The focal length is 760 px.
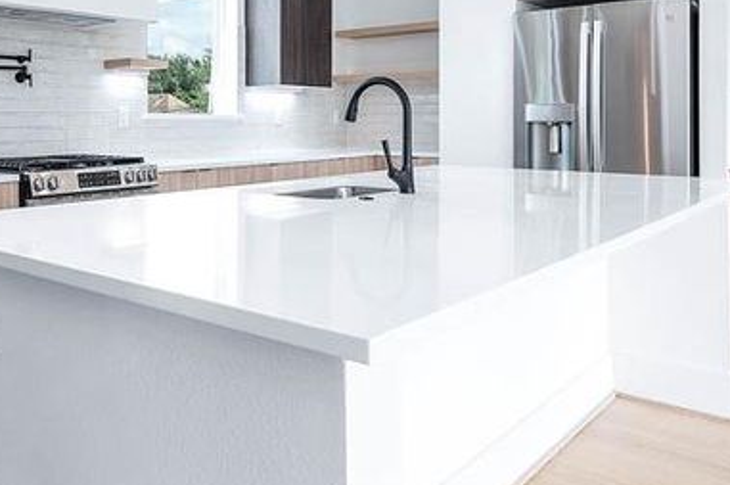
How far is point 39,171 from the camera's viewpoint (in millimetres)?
3076

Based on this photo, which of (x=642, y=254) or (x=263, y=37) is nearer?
(x=642, y=254)

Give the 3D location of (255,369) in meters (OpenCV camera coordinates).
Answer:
(-0.16, 0.17, 1.06)

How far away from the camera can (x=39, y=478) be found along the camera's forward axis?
1.40m

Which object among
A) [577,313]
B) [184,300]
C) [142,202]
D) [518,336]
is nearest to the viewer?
[184,300]

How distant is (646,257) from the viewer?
11.1 ft

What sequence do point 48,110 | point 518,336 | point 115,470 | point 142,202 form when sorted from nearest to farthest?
point 115,470 → point 142,202 → point 518,336 → point 48,110

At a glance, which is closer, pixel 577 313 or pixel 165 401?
pixel 165 401

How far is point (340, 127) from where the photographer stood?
625cm

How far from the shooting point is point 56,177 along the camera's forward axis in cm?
312

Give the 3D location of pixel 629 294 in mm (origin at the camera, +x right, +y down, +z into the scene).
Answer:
(1011, 175, 3467)

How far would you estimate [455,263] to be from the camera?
4.27ft

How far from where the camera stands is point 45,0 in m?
3.27

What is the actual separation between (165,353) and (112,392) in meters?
0.16

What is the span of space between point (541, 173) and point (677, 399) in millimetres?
999

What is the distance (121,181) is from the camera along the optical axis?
3.52m

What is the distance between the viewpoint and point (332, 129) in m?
6.21

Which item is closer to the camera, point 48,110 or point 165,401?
point 165,401

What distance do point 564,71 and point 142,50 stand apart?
2448 millimetres

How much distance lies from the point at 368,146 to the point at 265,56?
136 centimetres

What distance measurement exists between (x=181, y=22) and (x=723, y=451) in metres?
3.75

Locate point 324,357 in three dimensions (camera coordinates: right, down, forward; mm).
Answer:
(-59, 138, 994)

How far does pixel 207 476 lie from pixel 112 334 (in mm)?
275
